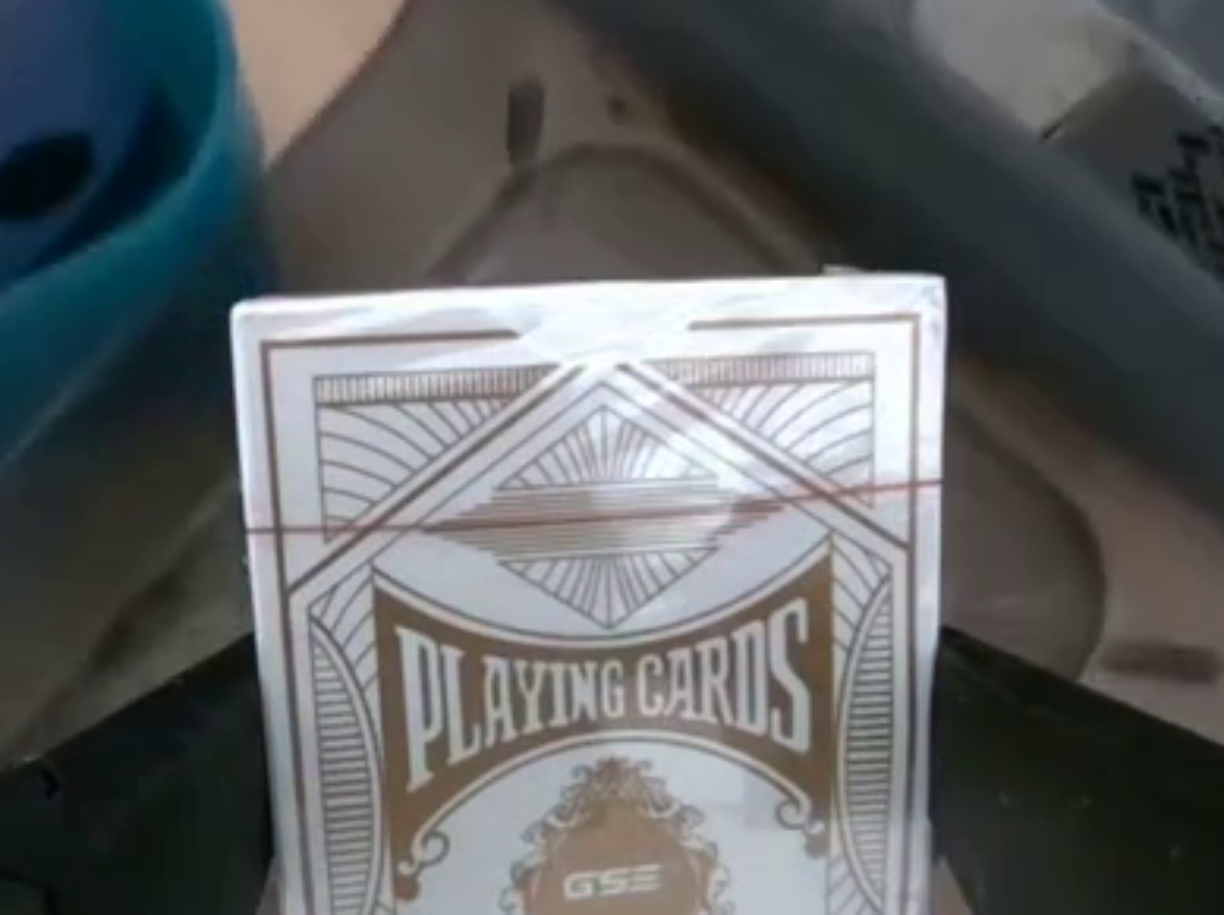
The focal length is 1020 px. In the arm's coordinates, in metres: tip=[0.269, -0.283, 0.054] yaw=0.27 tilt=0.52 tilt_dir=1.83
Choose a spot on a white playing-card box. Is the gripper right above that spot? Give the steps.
White playing-card box: pixel (583, 680)
Where the gripper would land: (594, 669)
Error right in the image ≈ -0.002 m
Error up in the image ≈ -0.001 m
Image right, in the arm's axes = (cos(yaw), sin(yaw)) = (cos(0.27), sin(0.27)) = (0.964, 0.267)
Image up, in the arm's axes = (-sin(yaw), cos(yaw)) = (-0.267, 0.964)
Move = error right × image right + error up × image up = -0.002 × (0.964, 0.267) + (-0.001) × (-0.267, 0.964) = (-0.002, -0.001) m
Target = tip + move = (0.269, -0.283) + (-0.002, -0.001) = (0.267, -0.284) m
Length of the move = √((-0.002)² + (-0.001)²) = 0.002 m
Lined up (within 0.02 m)? 0.002 < 0.02, so yes
